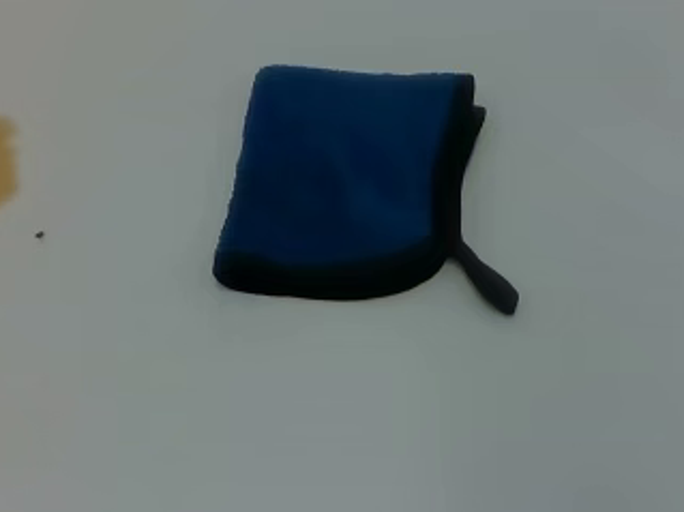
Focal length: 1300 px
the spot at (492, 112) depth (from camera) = 62.4 centimeters
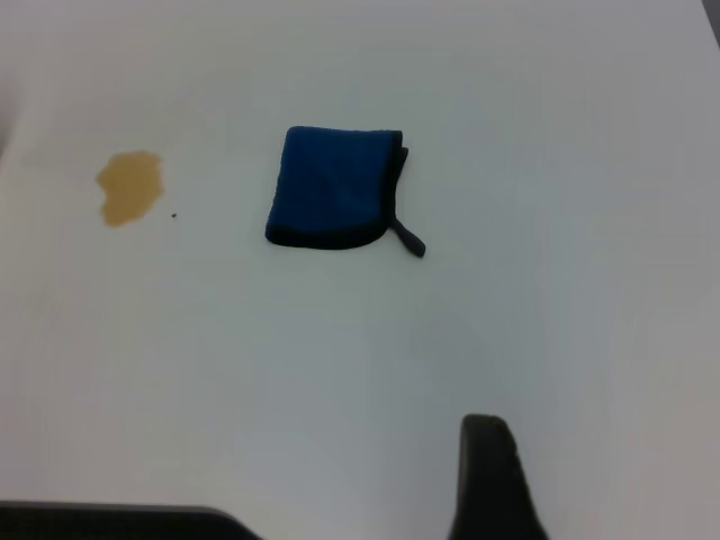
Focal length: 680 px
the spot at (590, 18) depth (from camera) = 70.4 centimeters
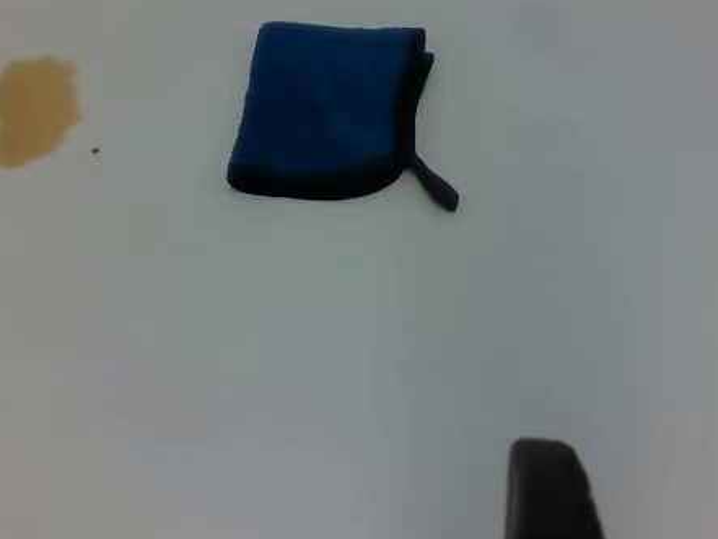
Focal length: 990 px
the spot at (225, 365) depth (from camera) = 51.6 centimeters
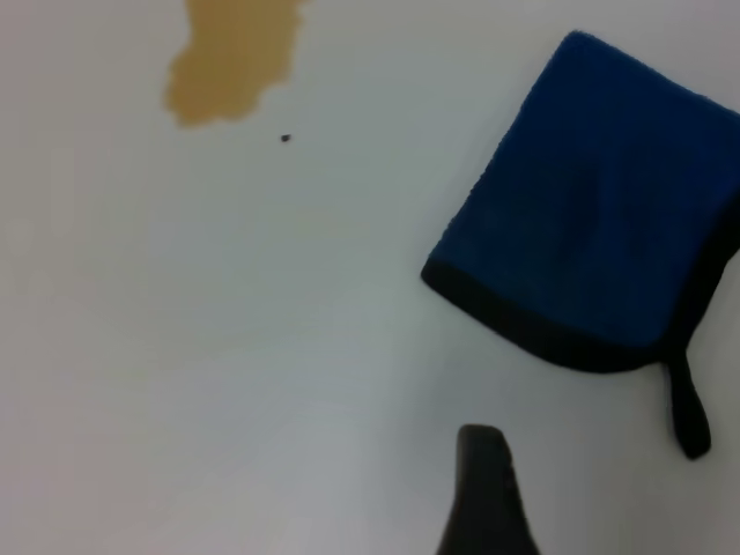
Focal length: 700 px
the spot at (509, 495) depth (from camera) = 10.2 centimeters
